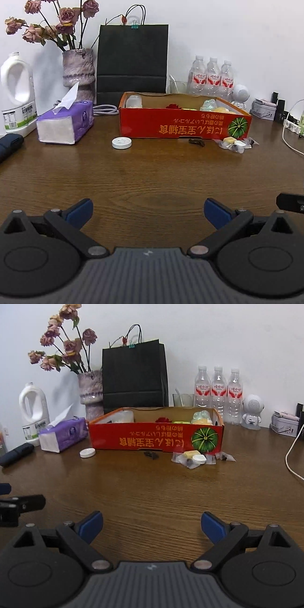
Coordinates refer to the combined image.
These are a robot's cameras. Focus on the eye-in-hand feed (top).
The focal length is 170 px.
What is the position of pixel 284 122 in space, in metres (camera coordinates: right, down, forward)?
(0.600, -0.136, 0.620)

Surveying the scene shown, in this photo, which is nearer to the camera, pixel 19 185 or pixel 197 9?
pixel 19 185

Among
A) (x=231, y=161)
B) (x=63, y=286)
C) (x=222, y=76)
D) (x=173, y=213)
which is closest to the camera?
(x=63, y=286)

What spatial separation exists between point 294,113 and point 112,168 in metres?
0.999

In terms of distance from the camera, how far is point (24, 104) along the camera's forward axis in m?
0.358

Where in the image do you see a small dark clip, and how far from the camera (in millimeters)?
[196, 142], 378 millimeters

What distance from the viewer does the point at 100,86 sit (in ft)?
1.897

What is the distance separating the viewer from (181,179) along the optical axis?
0.264 metres

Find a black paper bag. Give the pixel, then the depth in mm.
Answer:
(132, 62), 553 mm

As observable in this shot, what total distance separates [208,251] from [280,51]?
969 mm

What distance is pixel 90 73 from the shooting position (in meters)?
0.581

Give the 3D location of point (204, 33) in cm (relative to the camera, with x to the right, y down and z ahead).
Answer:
(22.2, -49.6, 58.3)

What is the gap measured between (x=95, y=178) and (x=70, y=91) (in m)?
0.246

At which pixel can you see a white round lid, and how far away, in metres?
(121,142), 0.349 metres

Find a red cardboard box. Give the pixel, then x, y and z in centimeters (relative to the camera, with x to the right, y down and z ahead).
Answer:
[173,125], at (4.7, -5.7, 38.0)

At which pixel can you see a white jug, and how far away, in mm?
(19,97), 358 mm

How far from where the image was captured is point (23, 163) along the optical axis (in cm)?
27.9

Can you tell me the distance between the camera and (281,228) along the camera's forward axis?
64mm

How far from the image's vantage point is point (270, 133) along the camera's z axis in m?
0.503

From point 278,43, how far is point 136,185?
0.928 m

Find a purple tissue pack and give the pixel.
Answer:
[65, 123]

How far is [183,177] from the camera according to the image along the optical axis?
0.271m
